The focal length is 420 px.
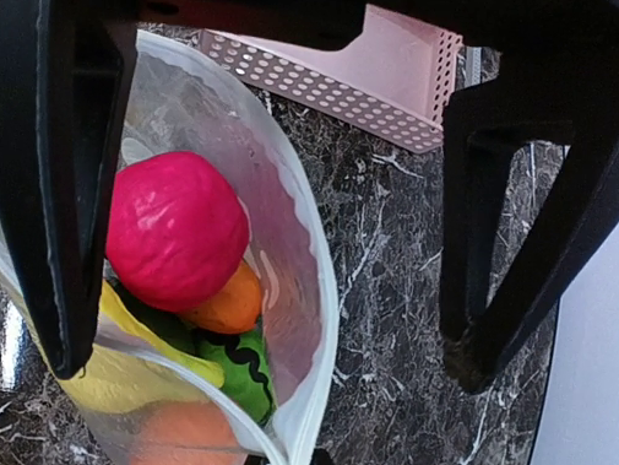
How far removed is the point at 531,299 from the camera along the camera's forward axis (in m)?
0.067

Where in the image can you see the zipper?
[319,351]

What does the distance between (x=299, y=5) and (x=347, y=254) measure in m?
0.358

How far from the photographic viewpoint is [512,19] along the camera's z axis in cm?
6.4

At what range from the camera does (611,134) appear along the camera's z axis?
53 mm

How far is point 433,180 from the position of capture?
18.97 inches

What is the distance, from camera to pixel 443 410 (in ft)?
1.497

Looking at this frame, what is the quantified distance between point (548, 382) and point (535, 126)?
633 millimetres

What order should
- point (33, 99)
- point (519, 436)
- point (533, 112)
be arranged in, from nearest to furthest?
1. point (33, 99)
2. point (533, 112)
3. point (519, 436)

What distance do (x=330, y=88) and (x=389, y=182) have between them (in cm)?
13.2

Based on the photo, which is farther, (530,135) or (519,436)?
(519,436)

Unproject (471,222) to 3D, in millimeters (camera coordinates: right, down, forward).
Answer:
(37, -2, 90)

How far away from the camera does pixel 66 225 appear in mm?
55

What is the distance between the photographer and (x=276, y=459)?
66 mm

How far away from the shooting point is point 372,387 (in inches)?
16.65

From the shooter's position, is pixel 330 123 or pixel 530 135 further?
pixel 330 123

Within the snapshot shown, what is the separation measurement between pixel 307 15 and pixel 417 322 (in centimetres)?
41.7

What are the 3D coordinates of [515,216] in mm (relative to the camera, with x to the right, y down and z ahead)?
(284, -24, 534)
